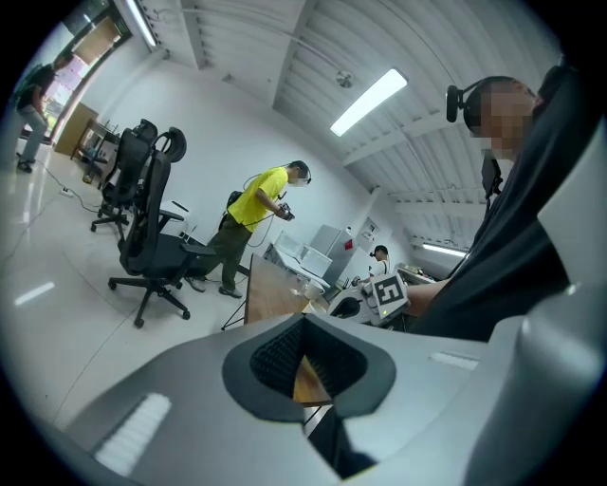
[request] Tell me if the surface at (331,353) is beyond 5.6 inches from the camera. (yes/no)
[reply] No.
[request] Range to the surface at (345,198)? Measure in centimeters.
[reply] Roughly 266.7 centimeters.
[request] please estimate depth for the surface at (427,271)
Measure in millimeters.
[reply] 3644 millimeters from the camera.
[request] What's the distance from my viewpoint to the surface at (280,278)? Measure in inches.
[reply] It's about 35.5 inches away.
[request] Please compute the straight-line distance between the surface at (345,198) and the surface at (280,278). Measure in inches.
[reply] Looks like 89.8 inches.
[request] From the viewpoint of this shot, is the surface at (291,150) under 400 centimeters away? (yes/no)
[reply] Yes.
